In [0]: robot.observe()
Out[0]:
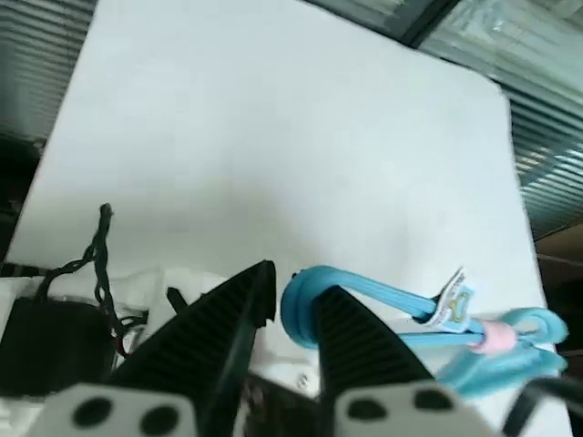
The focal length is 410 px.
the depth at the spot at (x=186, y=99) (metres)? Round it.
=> Depth: 0.46m.
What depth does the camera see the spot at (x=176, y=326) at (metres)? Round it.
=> The spot at (x=176, y=326) sits about 0.10m away.
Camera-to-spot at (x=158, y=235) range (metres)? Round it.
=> About 0.38m from the camera.
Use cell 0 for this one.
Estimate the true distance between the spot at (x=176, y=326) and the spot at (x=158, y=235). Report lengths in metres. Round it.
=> Somewhere around 0.30m.
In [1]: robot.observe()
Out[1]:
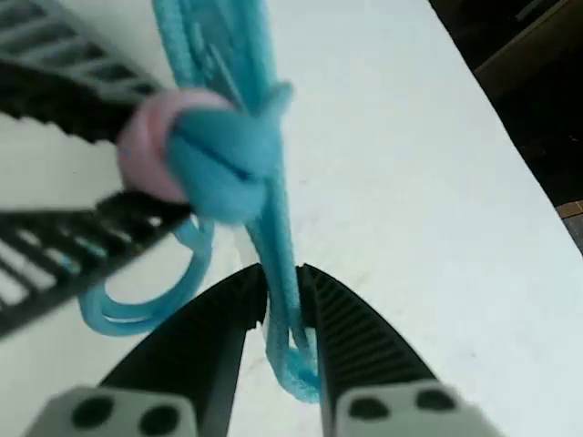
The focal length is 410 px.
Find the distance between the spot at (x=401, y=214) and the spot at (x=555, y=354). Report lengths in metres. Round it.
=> The distance is about 0.21m.
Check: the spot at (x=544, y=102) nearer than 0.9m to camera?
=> No
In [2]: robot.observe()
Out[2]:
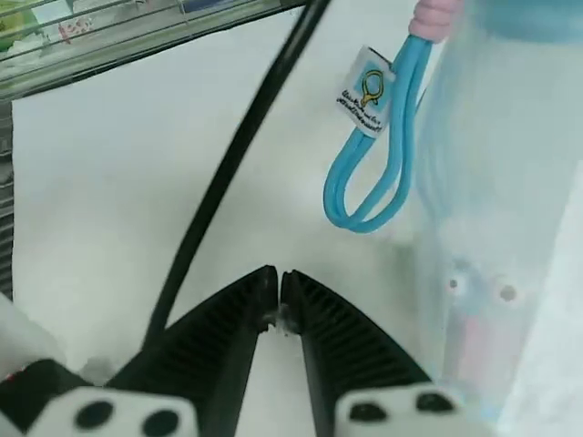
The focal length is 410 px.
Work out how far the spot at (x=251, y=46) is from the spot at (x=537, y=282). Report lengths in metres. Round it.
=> I get 0.39m.
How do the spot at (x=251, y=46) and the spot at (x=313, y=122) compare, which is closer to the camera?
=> I'd say the spot at (x=313, y=122).
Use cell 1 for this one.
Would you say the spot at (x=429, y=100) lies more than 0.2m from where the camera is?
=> Yes
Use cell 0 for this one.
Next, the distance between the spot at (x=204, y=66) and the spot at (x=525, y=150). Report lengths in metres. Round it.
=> Roughly 0.73m.
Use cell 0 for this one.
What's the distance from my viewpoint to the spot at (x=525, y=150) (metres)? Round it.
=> Around 0.89m.
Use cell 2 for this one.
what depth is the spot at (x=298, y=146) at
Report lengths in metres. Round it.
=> 0.37m.
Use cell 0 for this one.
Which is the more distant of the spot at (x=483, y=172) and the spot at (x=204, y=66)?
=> The spot at (x=483, y=172) is more distant.
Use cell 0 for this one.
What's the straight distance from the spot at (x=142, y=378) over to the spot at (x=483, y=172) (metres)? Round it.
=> Somewhere around 0.67m.
